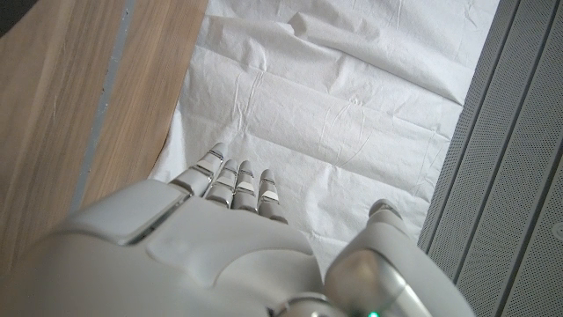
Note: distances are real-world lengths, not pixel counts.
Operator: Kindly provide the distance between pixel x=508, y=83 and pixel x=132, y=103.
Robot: ~185.0 centimeters
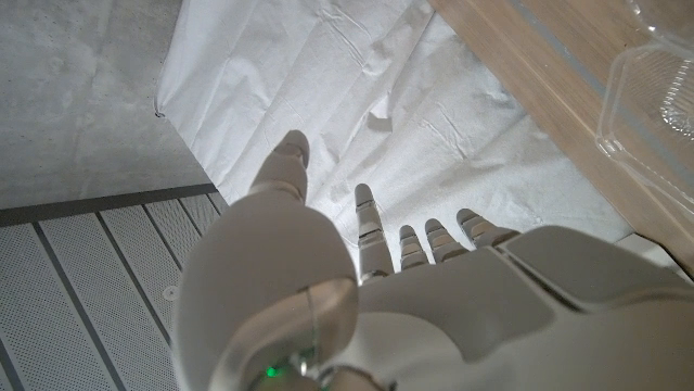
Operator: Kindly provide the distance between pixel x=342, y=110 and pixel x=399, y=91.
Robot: ~16.8 centimeters
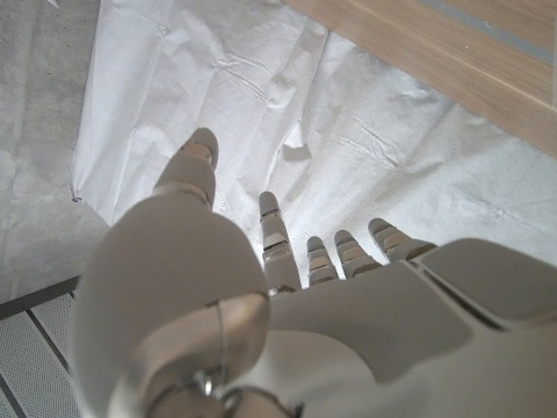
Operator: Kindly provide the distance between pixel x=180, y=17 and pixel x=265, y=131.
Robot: ~39.8 centimeters
